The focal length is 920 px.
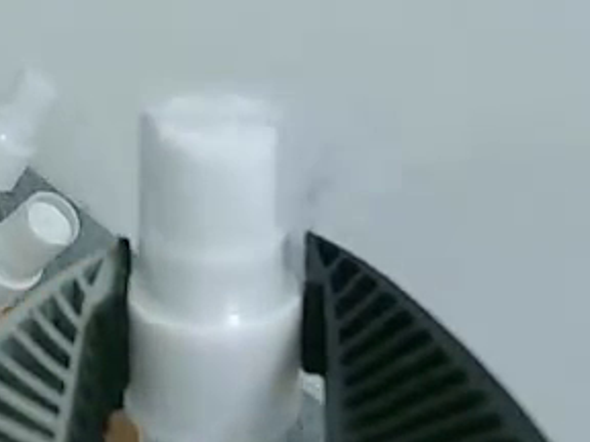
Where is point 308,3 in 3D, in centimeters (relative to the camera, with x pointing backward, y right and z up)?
(-50.7, 0.7, 12.1)

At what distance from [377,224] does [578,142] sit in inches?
5.26

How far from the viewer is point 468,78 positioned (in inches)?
21.24

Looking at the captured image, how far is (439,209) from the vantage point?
1.955 feet

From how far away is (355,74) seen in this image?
53.6 cm

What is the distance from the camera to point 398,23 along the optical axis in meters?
0.518

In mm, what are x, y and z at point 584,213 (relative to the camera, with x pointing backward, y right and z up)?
(-595, 184, 5)

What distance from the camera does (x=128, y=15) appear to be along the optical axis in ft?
1.652

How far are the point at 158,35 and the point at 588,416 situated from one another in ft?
1.411

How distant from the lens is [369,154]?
1.872ft

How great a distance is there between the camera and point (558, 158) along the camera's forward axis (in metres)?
0.572

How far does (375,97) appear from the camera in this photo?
0.545 meters

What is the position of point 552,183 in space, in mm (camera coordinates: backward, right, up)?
(-582, 160, 24)

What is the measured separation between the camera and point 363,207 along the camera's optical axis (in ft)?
1.954
